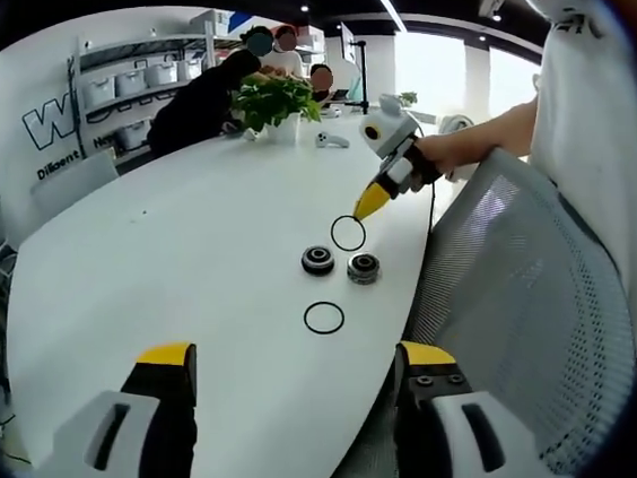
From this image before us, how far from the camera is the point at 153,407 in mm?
47

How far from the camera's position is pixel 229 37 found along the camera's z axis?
6.391 ft

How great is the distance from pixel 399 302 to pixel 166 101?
10.304 feet

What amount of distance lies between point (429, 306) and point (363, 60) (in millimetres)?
2286

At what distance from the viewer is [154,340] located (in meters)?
0.210

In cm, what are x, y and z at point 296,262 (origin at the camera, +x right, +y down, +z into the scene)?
(-3.0, 3.3, 32.9)

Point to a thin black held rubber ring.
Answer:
(348,233)

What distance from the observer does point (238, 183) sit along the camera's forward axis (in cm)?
57.4

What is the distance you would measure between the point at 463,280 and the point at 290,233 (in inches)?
10.57

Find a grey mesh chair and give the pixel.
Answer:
[512, 290]

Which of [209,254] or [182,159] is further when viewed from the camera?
[182,159]

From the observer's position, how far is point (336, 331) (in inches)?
9.36

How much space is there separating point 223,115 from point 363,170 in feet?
3.255

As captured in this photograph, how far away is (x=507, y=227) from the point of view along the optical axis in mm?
203

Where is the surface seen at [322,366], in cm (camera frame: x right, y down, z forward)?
(0.5, 12.1, 20.5)

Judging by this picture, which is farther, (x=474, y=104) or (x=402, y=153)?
(x=474, y=104)

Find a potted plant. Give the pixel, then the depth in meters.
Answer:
(276,101), 0.781 meters

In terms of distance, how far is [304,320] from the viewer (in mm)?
249

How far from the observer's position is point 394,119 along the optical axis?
29.0 centimetres
